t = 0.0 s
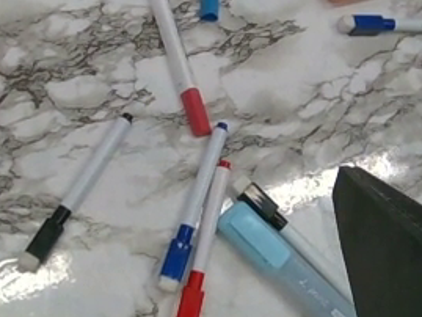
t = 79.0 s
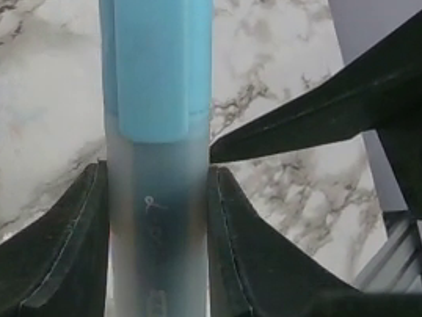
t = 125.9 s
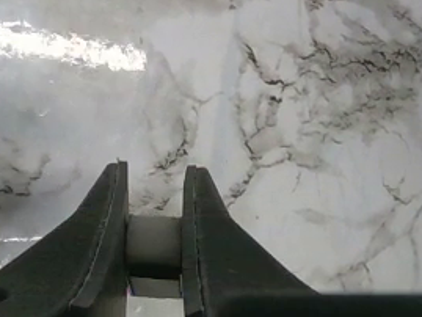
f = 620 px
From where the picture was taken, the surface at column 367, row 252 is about 29.1 cm away.
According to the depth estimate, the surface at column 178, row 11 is 20.0 cm from the camera.
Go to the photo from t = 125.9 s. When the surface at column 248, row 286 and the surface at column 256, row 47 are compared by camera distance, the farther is the surface at column 256, row 47.
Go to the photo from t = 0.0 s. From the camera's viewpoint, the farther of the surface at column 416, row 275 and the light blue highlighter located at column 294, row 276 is the light blue highlighter located at column 294, row 276.
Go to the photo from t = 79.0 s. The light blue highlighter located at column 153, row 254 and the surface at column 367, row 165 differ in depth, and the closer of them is the light blue highlighter located at column 153, row 254.
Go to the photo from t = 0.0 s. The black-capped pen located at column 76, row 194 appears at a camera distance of 36.9 cm.
